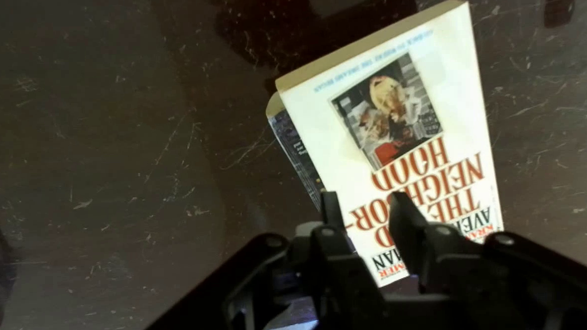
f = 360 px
> I need the actual distance from the surface at (0, 9) to the surface at (449, 28), not the on-screen one. Reply in plain English.
Around 9.4 in, point to point.
> Can you tell me whether the surface at (0, 9) or the surface at (116, 252) is closer to the camera? Reply in plain English.
The surface at (0, 9) is in front.
> I'd like the distance from the camera to the surface at (232, 101). Reply in plain English.
The surface at (232, 101) sits about 9.6 in away.
> What depth would a depth sensor at the camera report for the surface at (449, 28)? Reply in plain English.
Approximately 7.0 in.
> How much distance separates the camera from the surface at (410, 290)? Reply in plain English.
The depth is 14.0 in.
> Depth estimate for the surface at (266, 28), please. Reply in plain English.
Approximately 8.7 in.
> Say whether the surface at (375, 12) is located less than 18 in from the camera that shot this.
Yes
